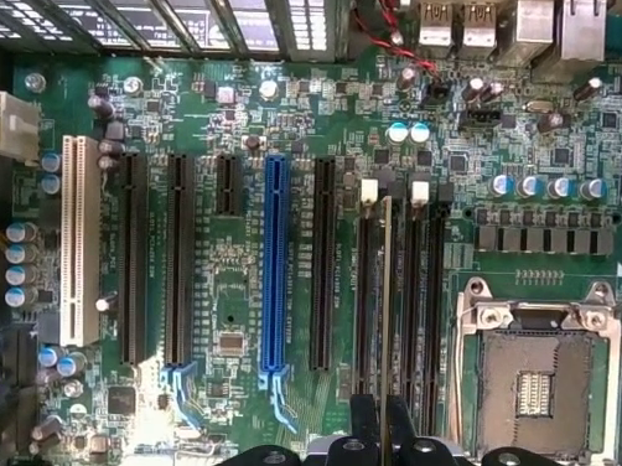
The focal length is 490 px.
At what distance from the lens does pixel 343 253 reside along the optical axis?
0.213 metres

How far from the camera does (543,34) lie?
18.4 cm

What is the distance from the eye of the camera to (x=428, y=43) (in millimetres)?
198

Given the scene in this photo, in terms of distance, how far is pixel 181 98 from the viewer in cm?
21.8

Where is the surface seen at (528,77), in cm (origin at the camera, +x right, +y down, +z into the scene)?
(9.5, -6.8, 21.1)

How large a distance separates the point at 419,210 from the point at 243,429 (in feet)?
0.403

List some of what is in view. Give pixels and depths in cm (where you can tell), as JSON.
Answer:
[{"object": "CPU socket", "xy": [538, 386], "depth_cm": 20.7}, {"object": "ram", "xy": [387, 306]}]

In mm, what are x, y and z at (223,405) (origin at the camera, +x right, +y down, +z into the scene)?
(-39, 76, 214)

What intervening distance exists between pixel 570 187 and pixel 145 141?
0.602 ft

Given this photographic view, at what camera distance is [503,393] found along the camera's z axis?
0.206m

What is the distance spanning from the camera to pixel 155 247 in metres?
0.216

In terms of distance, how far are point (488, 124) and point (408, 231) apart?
0.188 ft

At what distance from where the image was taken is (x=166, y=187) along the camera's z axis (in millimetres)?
216

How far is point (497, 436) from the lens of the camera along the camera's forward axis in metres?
0.205

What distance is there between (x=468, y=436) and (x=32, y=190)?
0.219 m
